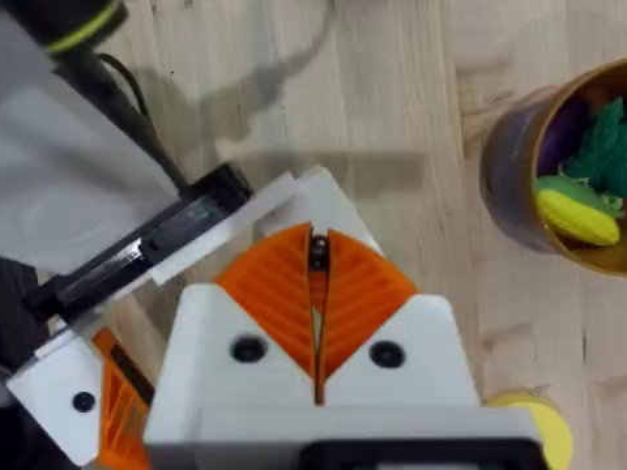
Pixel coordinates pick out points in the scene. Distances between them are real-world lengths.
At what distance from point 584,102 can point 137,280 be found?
32.6 cm

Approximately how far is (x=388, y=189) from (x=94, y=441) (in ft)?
0.885

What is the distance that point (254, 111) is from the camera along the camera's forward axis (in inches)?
14.73

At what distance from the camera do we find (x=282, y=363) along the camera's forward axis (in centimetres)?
13.2

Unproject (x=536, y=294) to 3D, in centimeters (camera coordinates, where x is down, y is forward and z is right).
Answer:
(5.1, 41.1, 18.9)

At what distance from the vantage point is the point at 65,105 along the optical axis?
0.129 m

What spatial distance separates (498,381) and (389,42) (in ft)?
0.987

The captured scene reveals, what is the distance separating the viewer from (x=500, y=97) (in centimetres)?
38.5

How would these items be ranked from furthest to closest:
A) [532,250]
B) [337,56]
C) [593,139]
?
[532,250] → [337,56] → [593,139]

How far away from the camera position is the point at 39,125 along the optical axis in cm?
12.7

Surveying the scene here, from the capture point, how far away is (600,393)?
16.87 inches

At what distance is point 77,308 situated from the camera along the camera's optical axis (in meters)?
0.203

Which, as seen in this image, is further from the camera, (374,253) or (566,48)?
(566,48)

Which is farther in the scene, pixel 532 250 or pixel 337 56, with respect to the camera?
pixel 532 250

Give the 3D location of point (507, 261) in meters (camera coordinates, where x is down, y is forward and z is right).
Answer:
(0.022, 0.405, 0.163)

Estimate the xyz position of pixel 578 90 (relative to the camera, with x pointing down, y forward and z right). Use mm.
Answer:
(-104, 344, 189)

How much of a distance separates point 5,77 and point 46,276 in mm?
315

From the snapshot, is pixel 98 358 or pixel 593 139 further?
pixel 593 139

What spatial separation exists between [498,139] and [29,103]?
327 mm

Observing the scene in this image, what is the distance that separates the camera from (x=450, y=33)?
37.6cm

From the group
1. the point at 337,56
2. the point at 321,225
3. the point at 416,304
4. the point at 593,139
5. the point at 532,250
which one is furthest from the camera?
the point at 532,250

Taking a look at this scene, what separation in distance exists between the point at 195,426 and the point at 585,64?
413 mm

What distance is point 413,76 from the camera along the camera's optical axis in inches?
14.90
